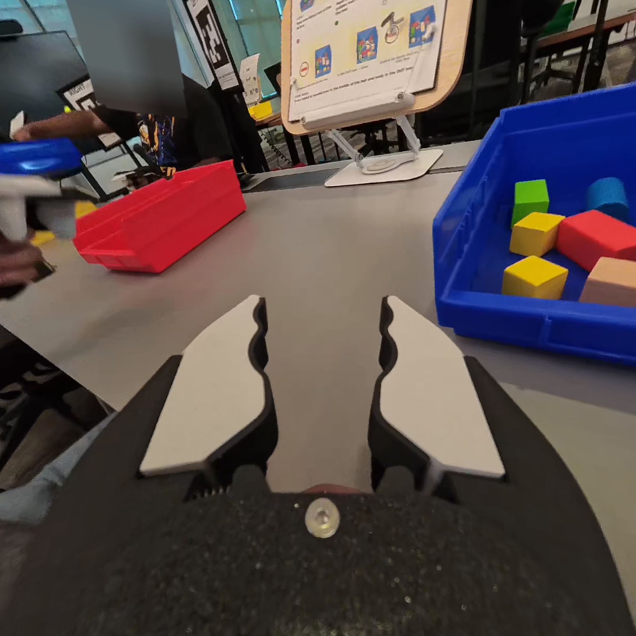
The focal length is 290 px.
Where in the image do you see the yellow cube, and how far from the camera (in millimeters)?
(534,276), 214 millimeters

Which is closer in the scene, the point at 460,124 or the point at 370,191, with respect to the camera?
the point at 370,191

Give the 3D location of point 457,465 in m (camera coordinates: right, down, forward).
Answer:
(0.030, 0.032, 0.060)

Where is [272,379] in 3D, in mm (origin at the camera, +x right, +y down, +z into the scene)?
(-40, 56, 255)

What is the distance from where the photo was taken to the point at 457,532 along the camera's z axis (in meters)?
0.047

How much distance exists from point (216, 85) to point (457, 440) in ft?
5.762

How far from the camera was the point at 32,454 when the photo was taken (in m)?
1.243

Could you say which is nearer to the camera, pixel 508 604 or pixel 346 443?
pixel 508 604

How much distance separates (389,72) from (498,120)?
0.791ft

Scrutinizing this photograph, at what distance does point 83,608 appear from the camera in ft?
0.132

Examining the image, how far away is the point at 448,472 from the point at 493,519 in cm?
1.0

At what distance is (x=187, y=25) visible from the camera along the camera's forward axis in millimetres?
4697

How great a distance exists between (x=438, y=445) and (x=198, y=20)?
5.144 ft

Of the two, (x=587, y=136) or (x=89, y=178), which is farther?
(x=89, y=178)

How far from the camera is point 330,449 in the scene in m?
0.192

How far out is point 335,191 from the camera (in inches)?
23.96

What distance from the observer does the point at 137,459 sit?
6.3 cm

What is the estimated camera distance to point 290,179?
784 millimetres
